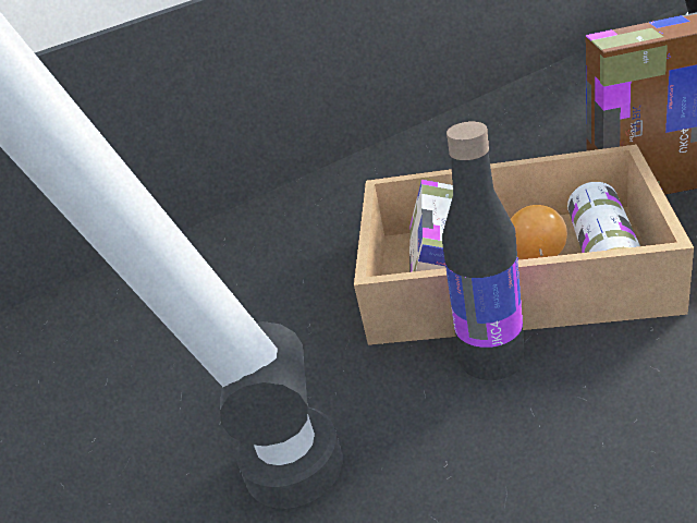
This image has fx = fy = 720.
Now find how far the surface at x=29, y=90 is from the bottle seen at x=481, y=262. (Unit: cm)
The real-world distance between the bottle seen at x=481, y=262 and the surface at x=29, y=90 is approximately 34.4 centimeters.
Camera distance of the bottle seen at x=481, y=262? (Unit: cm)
The bottle seen at x=481, y=262 appears at a camera distance of 57.4 centimeters.
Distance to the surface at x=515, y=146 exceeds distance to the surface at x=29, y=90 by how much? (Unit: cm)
The difference in camera distance, the surface at x=515, y=146 minus the surface at x=29, y=90, is 60.0 centimeters.
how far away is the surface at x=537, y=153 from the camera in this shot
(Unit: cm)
The distance from the camera to the surface at x=537, y=153 is 96.9 centimeters.
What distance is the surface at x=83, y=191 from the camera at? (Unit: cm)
The camera sees the surface at x=83, y=191 at a depth of 42.4 centimeters.
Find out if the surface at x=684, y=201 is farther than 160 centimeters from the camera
No.
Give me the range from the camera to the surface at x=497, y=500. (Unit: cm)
The distance between the camera and the surface at x=497, y=500 comes out to 54.5 centimeters.
